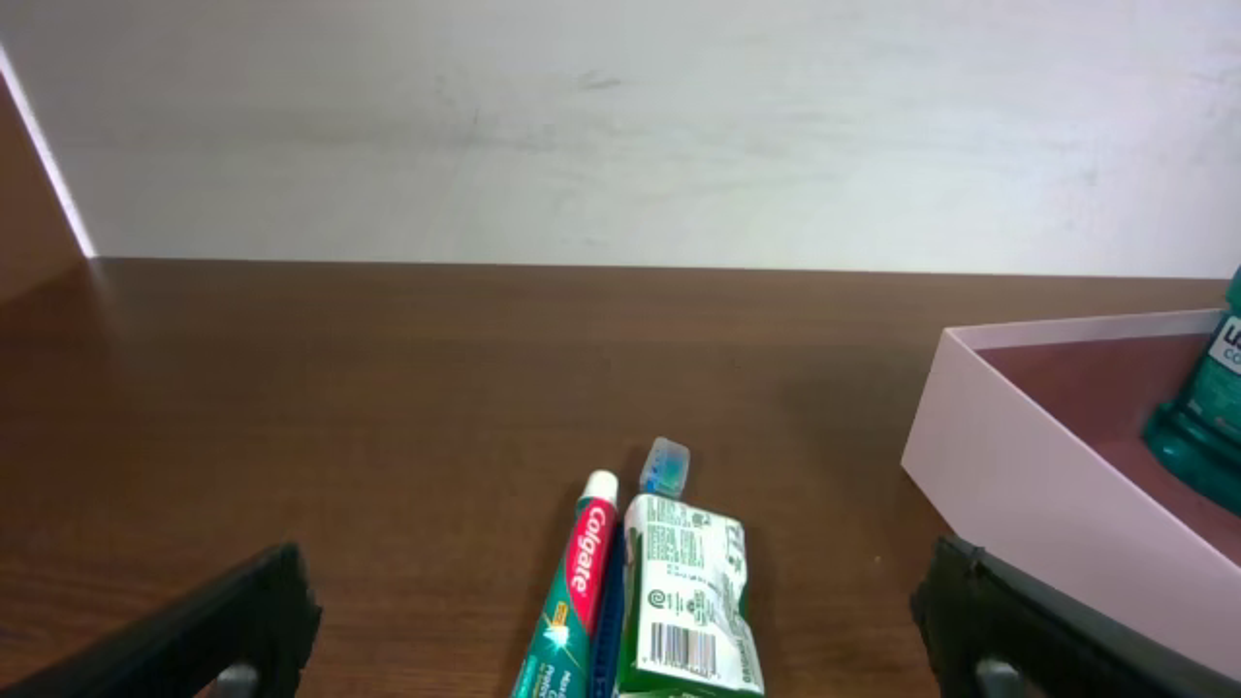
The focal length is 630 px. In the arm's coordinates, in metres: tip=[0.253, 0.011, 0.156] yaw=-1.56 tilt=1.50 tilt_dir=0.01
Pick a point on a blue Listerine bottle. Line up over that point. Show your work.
Blue Listerine bottle: pixel (1191, 435)
Spot straight below the gripper: below the image
Gap right in the image ≈ 0.323 m
Gap up in the image ≈ 0.216 m
Image right, in the arm's axes = (cos(yaw), sin(yaw)) = (cos(-1.56), sin(-1.56)) = (0.011, -1.000)
Image up, in the arm's axes = (-sin(yaw), cos(yaw)) = (1.000, 0.011)
Move = gap right × image right + gap up × image up = 0.323 × (0.011, -1.000) + 0.216 × (1.000, 0.011) = (0.220, -0.321) m
Goal = tip + move = (0.253, 0.011) + (0.220, -0.321) = (0.473, -0.310) m
Distance to move = √(0.220² + (-0.321)²) = 0.389 m
Lined up to begin with (within 0.02 m)? 0.389 ≥ 0.02, so no
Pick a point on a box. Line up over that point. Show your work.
Box: pixel (1040, 475)
Spot straight below the gripper: below the image
Gap right in the image ≈ 0.173 m
Gap up in the image ≈ 0.131 m
Image right, in the arm's axes = (cos(yaw), sin(yaw)) = (cos(-1.56), sin(-1.56)) = (0.011, -1.000)
Image up, in the arm's axes = (-sin(yaw), cos(yaw)) = (1.000, 0.011)
Move = gap right × image right + gap up × image up = 0.173 × (0.011, -1.000) + 0.131 × (1.000, 0.011) = (0.133, -0.172) m
Goal = tip + move = (0.253, 0.011) + (0.133, -0.172) = (0.386, -0.161) m
Distance to move = √(0.133² + (-0.172)²) = 0.217 m
Lined up to begin with (within 0.02 m)? 0.217 ≥ 0.02, so no
